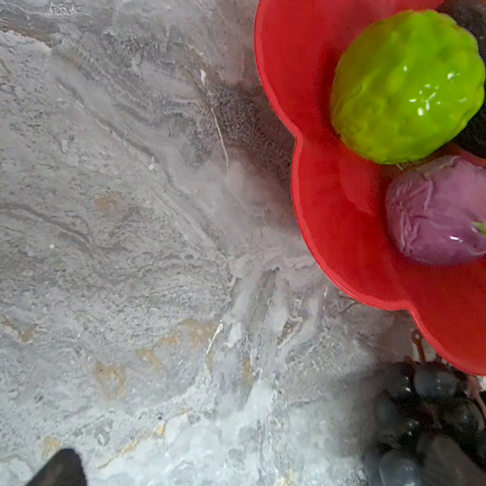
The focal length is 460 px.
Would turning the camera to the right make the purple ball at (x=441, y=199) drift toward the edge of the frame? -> No
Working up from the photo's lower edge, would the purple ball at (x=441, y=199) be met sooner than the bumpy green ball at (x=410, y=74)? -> Yes
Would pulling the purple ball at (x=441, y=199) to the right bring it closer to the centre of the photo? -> No
